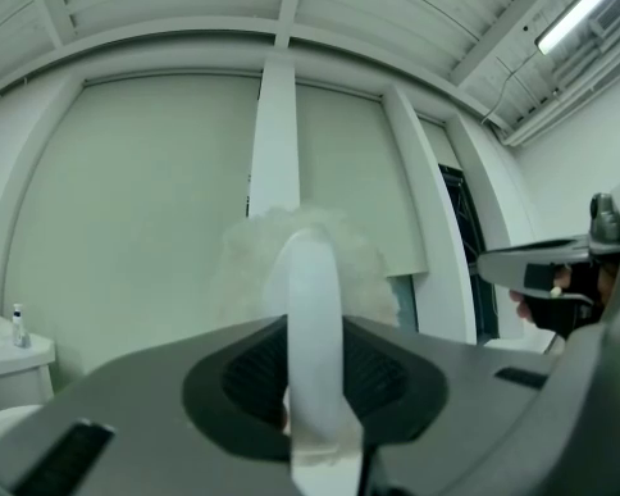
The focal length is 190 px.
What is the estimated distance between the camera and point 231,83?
995 millimetres

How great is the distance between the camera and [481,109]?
1.36 metres

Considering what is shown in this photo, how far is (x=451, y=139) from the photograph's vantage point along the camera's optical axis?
147.7 cm

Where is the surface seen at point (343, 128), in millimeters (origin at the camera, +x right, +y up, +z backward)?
(224, 793, -1131)

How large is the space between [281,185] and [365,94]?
128.6 centimetres

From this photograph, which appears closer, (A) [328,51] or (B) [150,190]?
(B) [150,190]

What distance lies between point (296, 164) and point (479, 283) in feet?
5.95

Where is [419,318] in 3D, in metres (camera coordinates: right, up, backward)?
(0.651, -0.444, -1.065)

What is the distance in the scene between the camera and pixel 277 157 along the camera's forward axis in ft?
2.52

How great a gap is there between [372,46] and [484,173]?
1.42 m

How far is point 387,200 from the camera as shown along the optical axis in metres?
1.07

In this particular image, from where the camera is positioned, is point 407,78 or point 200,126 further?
point 407,78

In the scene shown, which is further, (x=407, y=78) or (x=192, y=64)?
(x=407, y=78)

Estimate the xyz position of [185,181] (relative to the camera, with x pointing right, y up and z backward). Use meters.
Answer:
(-0.596, 0.298, -0.798)

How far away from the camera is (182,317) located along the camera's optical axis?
688mm

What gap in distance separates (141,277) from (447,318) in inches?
56.86

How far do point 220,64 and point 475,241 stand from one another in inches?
97.60

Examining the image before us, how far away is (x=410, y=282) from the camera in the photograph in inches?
45.70

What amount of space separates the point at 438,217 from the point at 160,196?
1408 millimetres

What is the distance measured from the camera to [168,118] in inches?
32.66

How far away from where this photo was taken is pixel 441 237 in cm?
92.0
